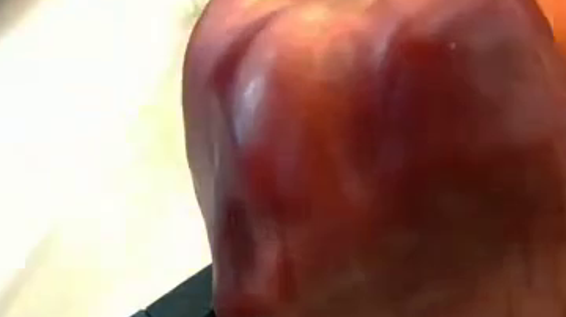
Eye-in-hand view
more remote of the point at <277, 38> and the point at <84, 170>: the point at <84, 170>
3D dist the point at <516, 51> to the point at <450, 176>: 1.7 centimetres
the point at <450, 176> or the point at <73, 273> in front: the point at <450, 176>
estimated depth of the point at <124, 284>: 23.8 centimetres
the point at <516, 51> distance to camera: 5.9 centimetres
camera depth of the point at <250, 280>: 6.8 centimetres
